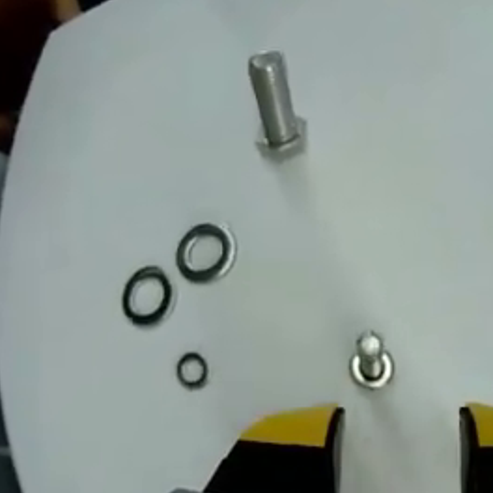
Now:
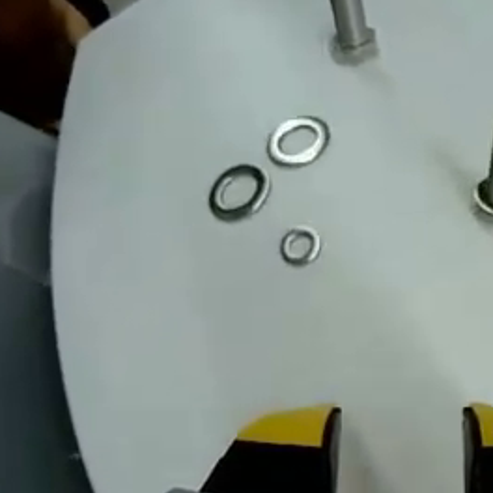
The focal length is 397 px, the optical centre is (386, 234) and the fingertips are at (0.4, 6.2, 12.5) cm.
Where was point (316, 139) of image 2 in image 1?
[225, 252]
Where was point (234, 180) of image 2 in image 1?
[144, 284]
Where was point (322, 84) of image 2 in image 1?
[241, 184]
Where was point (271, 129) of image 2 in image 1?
[183, 235]
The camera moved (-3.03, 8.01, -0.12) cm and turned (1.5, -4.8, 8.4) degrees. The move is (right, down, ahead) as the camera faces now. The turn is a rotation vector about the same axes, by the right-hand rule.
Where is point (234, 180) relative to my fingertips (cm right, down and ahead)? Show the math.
In image 1: (144, 284)
Lens distortion: too large to triangulate
Depth: about 20.5 cm
Right of the camera: about -8.3 cm
Down from the camera: about -3.0 cm
Offset = (right, down, depth) - fingertips = (-8.3, -3.0, 20.5) - (0.4, 6.2, 12.5) = (-8.7, -9.2, 8.0) cm
Between the fingers? no
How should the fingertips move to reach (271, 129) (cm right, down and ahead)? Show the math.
In image 1: (183, 235)
Lens distortion: noticeable, but triangulation still works here
Corrected for the turn = (183, 235) rotated by (-1.5, 4.8, -8.4) degrees = (226, 271)
Disparity in y = 271 - 129 = 142 px
Pixels from centre = 271 - 234 = 37 px
Depth = (focal length * move down - pixels from centre * move ahead) / disparity = (397 * 8.01 - 37 * (-0.12)) / 142 = (3179.97 - (-4.44)) / 142 = 3184.41 / 142 = 22.4 cm
Right of the camera: about -6.8 cm
Down from the camera: about -6.2 cm
Offset = (right, down, depth) - fingertips = (-6.8, -6.2, 22.4) - (0.4, 6.2, 12.5) = (-7.2, -12.4, 9.9) cm
Between the fingers? no
